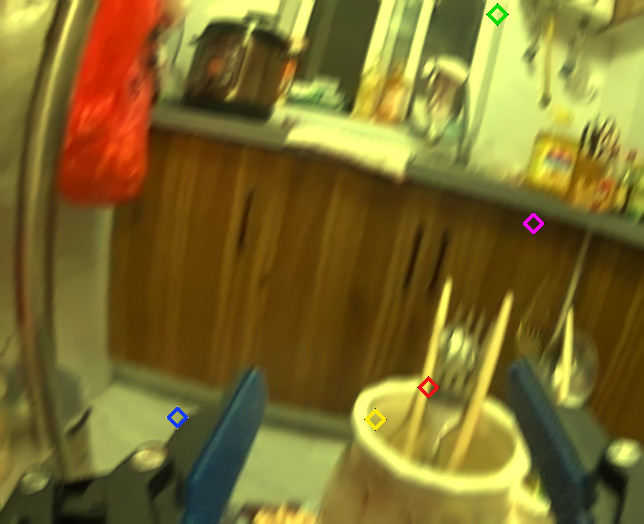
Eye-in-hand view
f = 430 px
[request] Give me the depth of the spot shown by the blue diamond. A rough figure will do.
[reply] 109 cm
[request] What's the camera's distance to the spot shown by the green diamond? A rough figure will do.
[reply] 138 cm
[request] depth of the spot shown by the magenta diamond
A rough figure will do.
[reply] 94 cm
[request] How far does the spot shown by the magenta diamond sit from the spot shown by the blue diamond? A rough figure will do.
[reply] 105 cm
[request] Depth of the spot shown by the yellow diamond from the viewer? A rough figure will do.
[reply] 19 cm
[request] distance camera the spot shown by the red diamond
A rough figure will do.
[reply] 20 cm
